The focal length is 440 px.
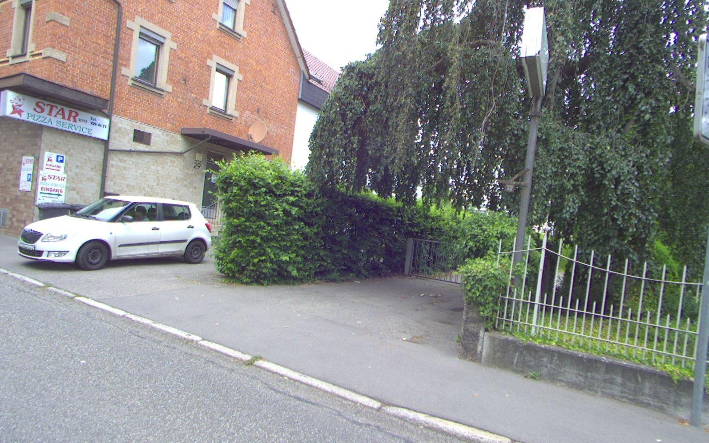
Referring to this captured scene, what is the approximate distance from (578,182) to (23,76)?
12580mm

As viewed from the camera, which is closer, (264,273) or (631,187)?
(631,187)

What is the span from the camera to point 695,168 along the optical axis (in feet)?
28.4

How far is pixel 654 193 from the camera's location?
23.9 ft

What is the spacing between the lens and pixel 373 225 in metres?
12.7

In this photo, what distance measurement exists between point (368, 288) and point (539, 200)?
447cm

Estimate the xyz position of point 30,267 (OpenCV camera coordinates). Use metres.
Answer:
(-6.24, 0.87, 8.51)

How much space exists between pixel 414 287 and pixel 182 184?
8.99m

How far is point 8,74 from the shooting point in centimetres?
1314

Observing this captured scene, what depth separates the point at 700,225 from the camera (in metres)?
8.19

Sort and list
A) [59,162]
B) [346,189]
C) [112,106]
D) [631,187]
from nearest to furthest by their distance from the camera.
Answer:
1. [631,187]
2. [346,189]
3. [59,162]
4. [112,106]

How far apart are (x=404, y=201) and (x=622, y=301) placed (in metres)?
6.56

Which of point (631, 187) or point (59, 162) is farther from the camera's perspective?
point (59, 162)

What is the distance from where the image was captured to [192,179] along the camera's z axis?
15.8 m

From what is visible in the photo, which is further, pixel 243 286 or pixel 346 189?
pixel 346 189

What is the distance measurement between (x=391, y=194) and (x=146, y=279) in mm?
6865

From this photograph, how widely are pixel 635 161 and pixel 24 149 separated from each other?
14.6 metres

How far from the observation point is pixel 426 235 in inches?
598

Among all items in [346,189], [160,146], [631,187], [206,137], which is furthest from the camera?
[206,137]

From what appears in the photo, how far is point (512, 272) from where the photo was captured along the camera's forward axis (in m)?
5.79

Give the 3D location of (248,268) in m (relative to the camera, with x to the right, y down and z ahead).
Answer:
(-2.14, 0.92, 8.84)

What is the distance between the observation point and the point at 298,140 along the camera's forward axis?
2089 cm

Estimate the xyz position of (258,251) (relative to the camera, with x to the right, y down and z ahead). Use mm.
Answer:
(-1913, 580, 8760)
